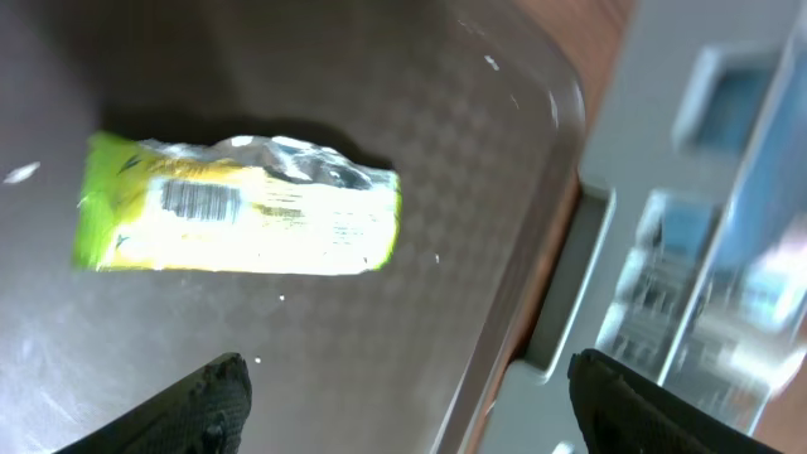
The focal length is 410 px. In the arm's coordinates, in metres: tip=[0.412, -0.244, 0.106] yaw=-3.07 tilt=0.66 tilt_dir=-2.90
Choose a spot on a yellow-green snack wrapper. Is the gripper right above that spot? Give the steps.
Yellow-green snack wrapper: pixel (254, 203)
Going straight down, the gripper lands at: (266, 250)
Gap right in the picture ~ -0.003 m
Gap up in the picture ~ 0.020 m
Picture right, in the arm's axes = (cos(yaw), sin(yaw)) = (cos(-3.07), sin(-3.07)) = (-0.997, -0.072)
Picture up, in the arm's axes = (-sin(yaw), cos(yaw)) = (0.072, -0.997)
Move = gap right * picture right + gap up * picture up = -0.003 * (-0.997, -0.072) + 0.020 * (0.072, -0.997) = (0.004, -0.020) m
Goal = tip + move = (0.412, -0.244) + (0.004, -0.020) = (0.416, -0.264) m
Distance to move = sqrt(0.004**2 + (-0.020)**2) = 0.02040 m
Lined up (within 0.02 m)? 0.02040 >= 0.02, so no
